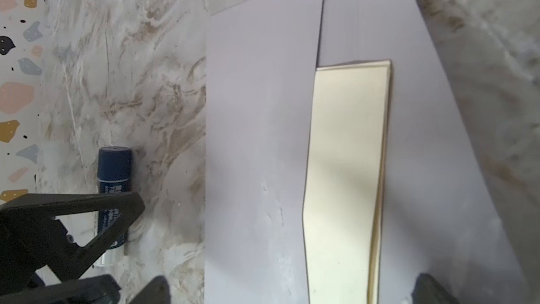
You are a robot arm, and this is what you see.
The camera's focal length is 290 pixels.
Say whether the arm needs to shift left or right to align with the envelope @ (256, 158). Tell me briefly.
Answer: Pretty sure it's left.
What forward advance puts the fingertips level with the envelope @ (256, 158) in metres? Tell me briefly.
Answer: 0.077 metres or so.
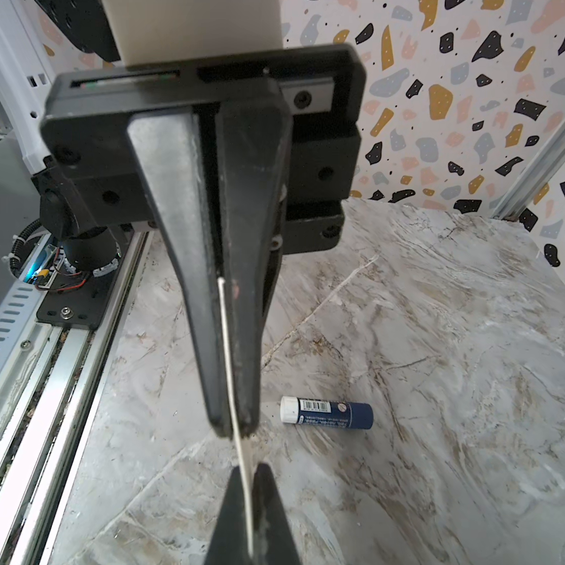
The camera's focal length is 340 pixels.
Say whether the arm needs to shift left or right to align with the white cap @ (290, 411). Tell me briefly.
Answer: Pretty sure it's right.
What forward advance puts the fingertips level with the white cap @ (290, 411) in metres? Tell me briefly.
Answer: 0.202 metres or so.
